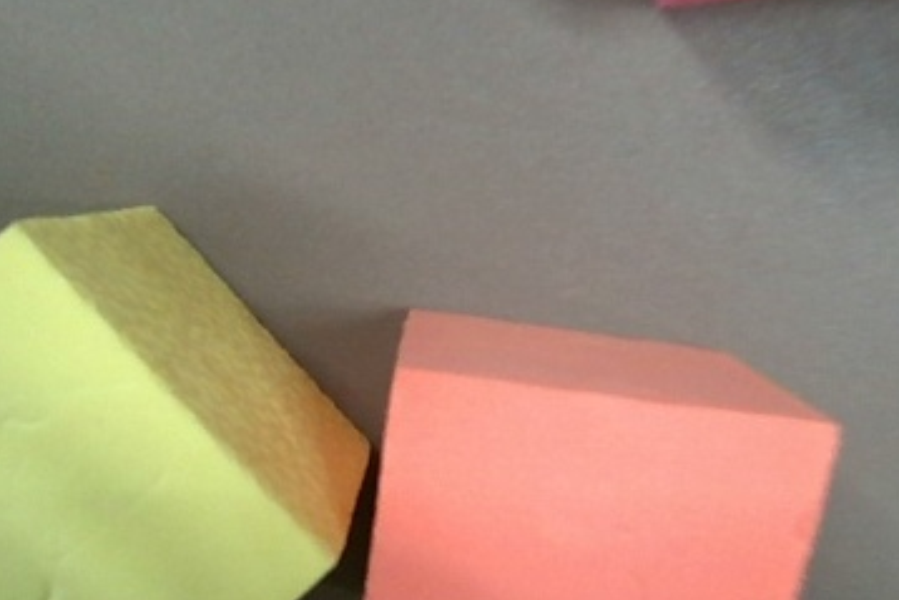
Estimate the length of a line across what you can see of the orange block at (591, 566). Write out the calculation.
True size: about 6.0 cm
Endpoints: (373, 536), (798, 595)
Size in the image = sqrt((798 - 373)^2 + (595 - 536)^2) = 429 px
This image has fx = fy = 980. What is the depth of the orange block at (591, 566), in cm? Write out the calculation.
Depth = focal length * true size / size in the image = 980 * 6.0 / 429 = 13.7 cm
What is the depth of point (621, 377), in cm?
14.5
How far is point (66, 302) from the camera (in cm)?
11.2
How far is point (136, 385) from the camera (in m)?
0.12
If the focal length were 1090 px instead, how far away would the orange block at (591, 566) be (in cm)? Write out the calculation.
Depth = focal length * true size / size in the image = 1090 * 6.0 / 429 = 15.2 cm
